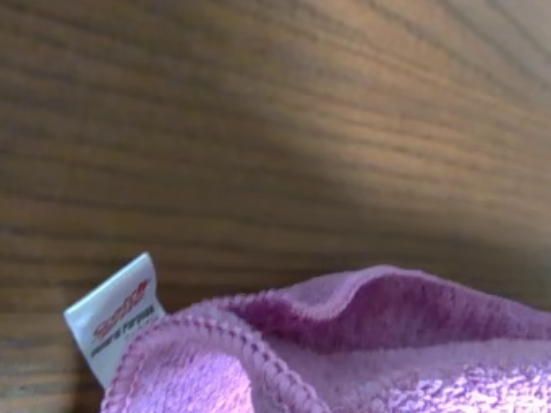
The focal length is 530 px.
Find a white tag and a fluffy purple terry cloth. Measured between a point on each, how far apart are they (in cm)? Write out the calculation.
White tag: at (119, 308), depth ≈ 12.1 cm
Fluffy purple terry cloth: at (525, 410), depth ≈ 15.6 cm
Gap in the image plane ≈ 11.0 cm
Depth gap = 15.6 − 12.1 = 3.5 cm
Straight-line distance = √(gap in the image plane² + depth gap²) = √(11.0² + 3.5²) = 11.5 cm
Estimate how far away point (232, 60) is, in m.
0.131
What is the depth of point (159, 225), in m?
0.124
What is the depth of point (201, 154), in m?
0.129
